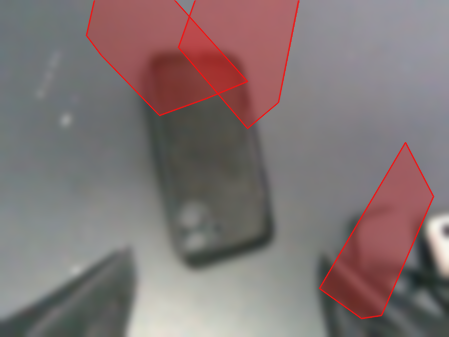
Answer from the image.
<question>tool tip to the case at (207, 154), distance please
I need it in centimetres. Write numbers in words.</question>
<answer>eleven centimetres</answer>
